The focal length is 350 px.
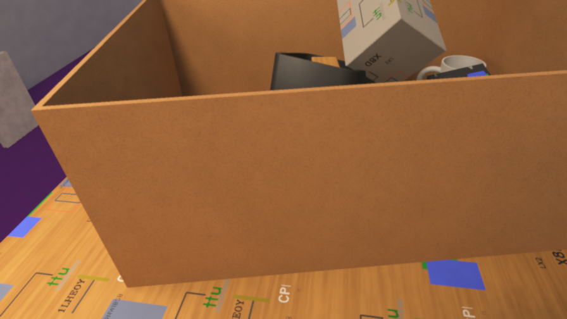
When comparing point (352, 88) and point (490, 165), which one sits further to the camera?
point (490, 165)

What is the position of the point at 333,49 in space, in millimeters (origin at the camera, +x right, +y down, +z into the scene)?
(91, -203, 643)

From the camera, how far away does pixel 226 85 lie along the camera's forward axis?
2.201 feet

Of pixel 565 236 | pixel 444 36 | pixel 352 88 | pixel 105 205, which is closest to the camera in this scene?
pixel 352 88

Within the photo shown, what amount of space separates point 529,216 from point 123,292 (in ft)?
1.424

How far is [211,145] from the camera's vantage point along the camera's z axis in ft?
0.909

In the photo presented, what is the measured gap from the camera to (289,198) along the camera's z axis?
12.53 inches

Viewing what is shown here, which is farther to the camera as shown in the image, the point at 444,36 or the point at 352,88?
the point at 444,36

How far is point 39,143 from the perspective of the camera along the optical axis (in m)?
2.258

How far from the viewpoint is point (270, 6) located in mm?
590

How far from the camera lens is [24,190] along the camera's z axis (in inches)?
74.71

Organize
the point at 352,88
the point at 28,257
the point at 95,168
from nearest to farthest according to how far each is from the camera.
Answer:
the point at 352,88 → the point at 95,168 → the point at 28,257

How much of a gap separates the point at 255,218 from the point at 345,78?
0.167 m

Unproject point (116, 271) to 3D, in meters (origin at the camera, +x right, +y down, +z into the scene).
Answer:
(-0.190, 0.128, 0.398)

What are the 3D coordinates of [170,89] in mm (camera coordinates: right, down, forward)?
(-192, -119, 596)

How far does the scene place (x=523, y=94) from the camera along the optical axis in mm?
270

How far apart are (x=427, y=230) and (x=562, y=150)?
13.7 centimetres

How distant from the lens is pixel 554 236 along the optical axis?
382 mm

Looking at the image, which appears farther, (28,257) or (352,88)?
(28,257)

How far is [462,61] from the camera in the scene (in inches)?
25.41

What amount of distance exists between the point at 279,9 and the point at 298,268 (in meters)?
0.430

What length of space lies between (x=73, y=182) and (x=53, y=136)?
46 mm

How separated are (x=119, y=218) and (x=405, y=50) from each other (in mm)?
317
